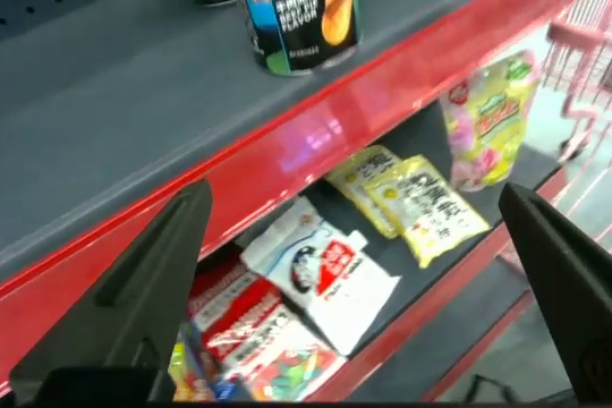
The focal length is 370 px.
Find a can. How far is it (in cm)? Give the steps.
Pixel: (304, 33)
Edges: (249, 37), (358, 37)
Span in the image = 358 - 249 = 109 px
True span: about 5.8 cm
Distance from the camera = focal length * true span / span in the image = 370 * 5.8 / 109 = 19.7 cm
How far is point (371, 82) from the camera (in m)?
0.204
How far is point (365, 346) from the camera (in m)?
0.527
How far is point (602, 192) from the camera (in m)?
1.183
